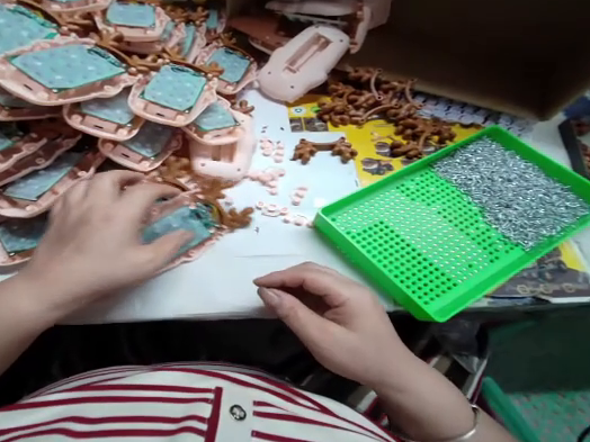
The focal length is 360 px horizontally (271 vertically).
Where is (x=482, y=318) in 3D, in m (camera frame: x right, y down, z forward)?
(0.213, 0.148, 0.467)

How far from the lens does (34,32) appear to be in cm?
25.6

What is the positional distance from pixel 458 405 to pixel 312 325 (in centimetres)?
11.4

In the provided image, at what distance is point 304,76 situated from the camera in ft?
1.352

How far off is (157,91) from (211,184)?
11.6 cm

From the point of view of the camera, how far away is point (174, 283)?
30.4cm

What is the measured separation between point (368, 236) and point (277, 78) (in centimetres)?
26.1

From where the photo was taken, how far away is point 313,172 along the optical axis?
1.270 ft

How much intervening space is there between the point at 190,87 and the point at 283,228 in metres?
0.195

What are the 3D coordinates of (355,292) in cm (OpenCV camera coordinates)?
(3.7, 6.1, 24.9)

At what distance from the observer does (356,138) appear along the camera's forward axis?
424mm

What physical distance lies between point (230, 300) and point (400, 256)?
160mm

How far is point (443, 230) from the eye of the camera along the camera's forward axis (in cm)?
36.4

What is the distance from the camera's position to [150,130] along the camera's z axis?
32.2 cm

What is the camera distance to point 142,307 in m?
0.297

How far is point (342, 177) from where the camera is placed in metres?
0.390

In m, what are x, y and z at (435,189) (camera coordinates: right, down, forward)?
(0.137, -0.042, 0.386)

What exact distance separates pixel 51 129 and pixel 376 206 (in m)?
0.307
